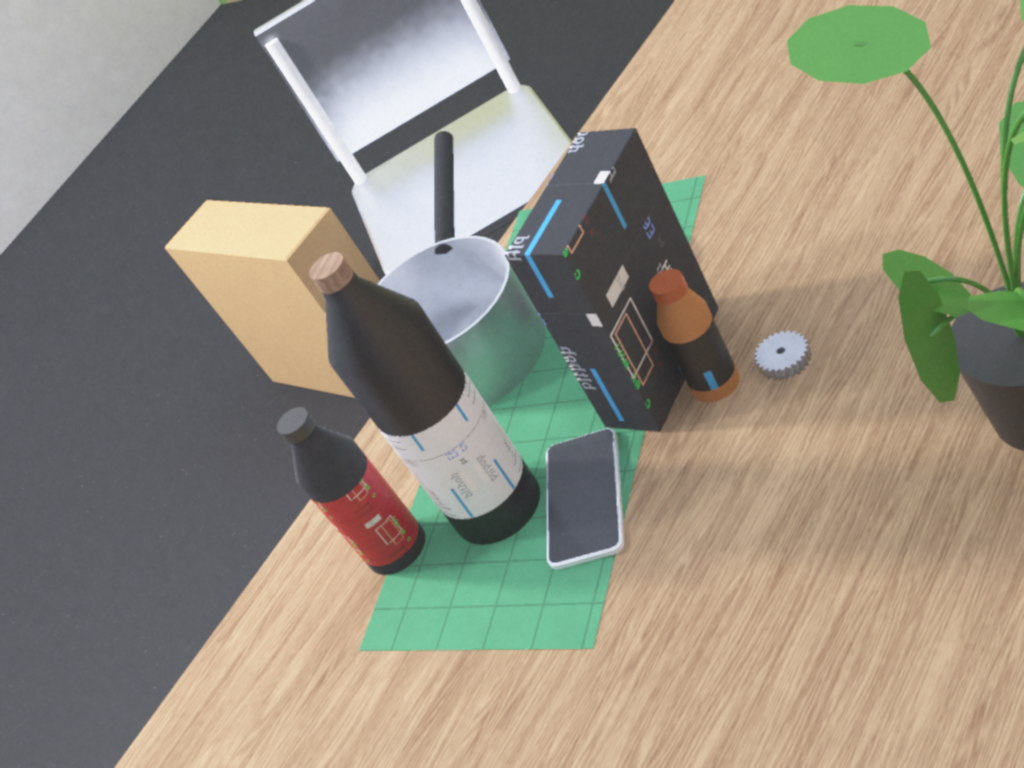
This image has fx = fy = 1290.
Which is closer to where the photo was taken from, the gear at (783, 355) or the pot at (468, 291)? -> gear
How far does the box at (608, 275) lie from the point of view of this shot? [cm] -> 108.6
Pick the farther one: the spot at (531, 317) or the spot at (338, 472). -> spot at (531, 317)
